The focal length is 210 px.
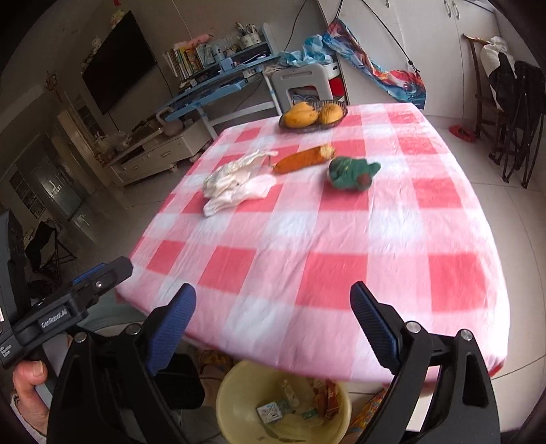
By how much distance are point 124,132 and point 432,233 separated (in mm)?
2595

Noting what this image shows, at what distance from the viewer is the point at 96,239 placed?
1.634 meters

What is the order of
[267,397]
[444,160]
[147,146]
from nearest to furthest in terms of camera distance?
1. [444,160]
2. [267,397]
3. [147,146]

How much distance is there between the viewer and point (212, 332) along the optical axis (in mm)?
168

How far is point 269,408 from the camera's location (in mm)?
314

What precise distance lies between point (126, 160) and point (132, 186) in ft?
1.216

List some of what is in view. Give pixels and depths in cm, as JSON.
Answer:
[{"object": "yellow bin", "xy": [235, 389], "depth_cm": 28.9}, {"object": "crumpled white plastic bag", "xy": [235, 184], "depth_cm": 27.2}]

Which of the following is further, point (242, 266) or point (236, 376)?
point (236, 376)

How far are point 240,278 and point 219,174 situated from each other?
0.135m

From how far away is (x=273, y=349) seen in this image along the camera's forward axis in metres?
0.143

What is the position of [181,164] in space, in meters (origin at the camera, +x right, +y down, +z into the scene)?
(-0.838, -0.594, 1.722)

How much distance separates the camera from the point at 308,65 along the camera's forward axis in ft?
2.753

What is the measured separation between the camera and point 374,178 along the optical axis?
0.746ft

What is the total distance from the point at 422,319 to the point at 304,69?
3.898 ft

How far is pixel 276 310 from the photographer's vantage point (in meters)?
0.165

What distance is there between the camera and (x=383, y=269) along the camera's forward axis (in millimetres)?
154

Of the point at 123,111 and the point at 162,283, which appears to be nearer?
the point at 162,283

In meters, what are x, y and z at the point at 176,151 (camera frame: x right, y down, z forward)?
(-0.769, -0.619, 1.465)
